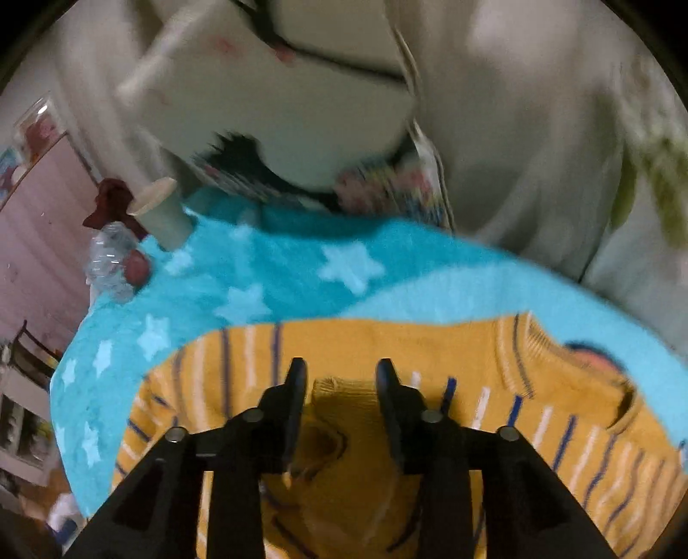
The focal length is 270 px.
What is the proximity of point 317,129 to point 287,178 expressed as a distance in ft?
0.22

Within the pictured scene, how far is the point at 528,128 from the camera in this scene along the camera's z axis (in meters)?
0.14

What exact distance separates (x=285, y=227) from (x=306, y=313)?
0.341 ft

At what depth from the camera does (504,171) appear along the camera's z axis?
0.19m

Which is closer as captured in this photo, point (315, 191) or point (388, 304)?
point (388, 304)

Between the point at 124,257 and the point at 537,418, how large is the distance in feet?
1.26

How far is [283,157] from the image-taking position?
0.19 metres

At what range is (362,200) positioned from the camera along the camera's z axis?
0.22 meters

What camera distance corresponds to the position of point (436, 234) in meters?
0.21

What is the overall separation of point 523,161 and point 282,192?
0.23m

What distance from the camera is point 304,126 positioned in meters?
0.15

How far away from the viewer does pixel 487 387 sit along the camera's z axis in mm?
124

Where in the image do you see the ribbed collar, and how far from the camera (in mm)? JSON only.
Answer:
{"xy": [529, 344], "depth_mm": 129}

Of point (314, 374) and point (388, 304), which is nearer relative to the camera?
point (314, 374)

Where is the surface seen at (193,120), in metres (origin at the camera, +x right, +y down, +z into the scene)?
(-0.133, -0.159, 0.173)

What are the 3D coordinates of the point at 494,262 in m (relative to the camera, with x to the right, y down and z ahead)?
(0.123, -0.026, 0.184)

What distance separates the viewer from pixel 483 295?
0.17m

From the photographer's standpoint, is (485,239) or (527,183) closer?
(527,183)
